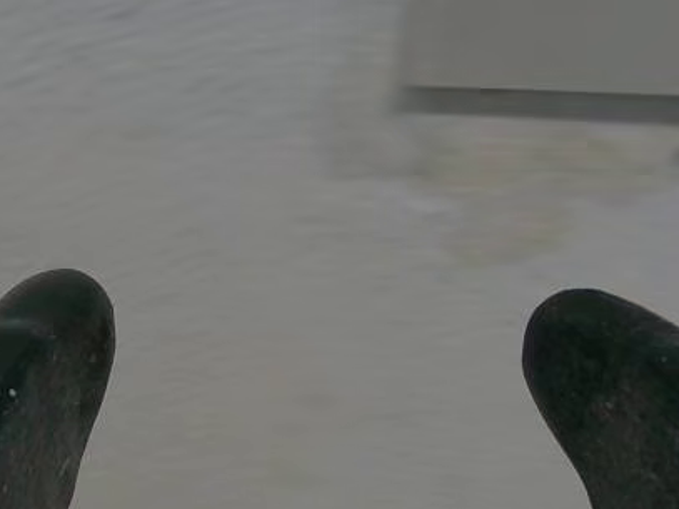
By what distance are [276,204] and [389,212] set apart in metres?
0.032

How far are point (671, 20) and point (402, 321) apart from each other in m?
0.108

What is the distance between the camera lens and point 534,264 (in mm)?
213

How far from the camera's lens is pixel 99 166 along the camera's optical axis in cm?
16.3

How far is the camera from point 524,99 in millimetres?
179

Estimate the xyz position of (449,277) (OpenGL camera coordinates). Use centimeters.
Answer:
(3.3, -0.7, -20.9)

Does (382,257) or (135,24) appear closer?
(135,24)

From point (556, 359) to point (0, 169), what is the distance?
0.133 metres

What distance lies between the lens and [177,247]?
18.1 cm

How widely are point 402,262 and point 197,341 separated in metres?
0.065

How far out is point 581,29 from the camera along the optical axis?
17.1 centimetres

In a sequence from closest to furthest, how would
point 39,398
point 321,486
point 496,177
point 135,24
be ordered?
point 39,398 < point 135,24 < point 496,177 < point 321,486

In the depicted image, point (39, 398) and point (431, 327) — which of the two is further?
point (431, 327)

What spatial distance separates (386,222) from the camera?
193 millimetres

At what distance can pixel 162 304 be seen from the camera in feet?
0.623

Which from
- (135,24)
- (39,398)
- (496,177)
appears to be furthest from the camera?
(496,177)

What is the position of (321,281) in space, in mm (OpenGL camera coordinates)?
(-5, -8, -199)

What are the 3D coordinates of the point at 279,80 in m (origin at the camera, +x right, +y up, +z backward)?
(-0.014, 0.042, -0.163)

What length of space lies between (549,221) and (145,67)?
12.3cm

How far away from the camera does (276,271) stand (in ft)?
0.634

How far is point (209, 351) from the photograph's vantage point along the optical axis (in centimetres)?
20.3

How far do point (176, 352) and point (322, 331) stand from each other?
0.045m

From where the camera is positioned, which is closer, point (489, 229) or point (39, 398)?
point (39, 398)
